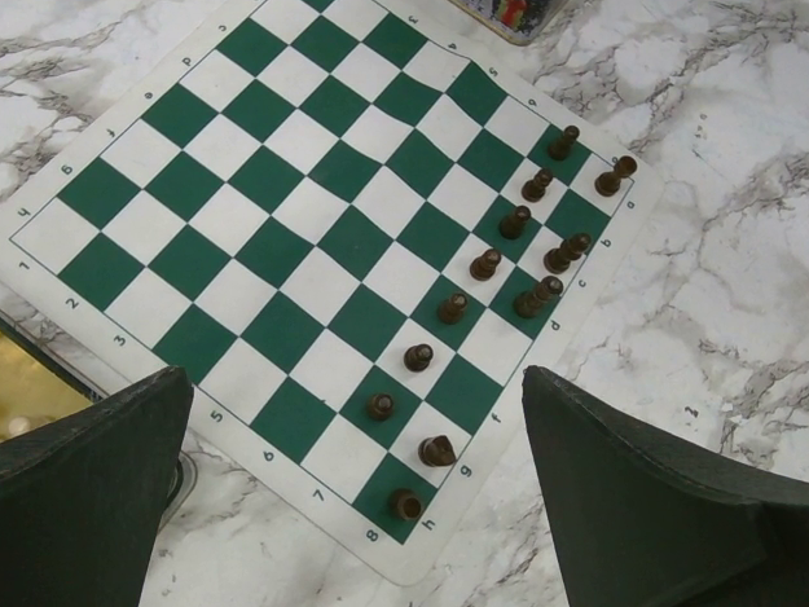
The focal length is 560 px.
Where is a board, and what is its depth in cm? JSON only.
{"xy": [249, 231], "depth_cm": 35.6}
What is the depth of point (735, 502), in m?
0.062
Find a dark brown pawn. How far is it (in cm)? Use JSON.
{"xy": [607, 184], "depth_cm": 39.3}
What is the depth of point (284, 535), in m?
0.311
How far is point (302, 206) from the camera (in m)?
0.366
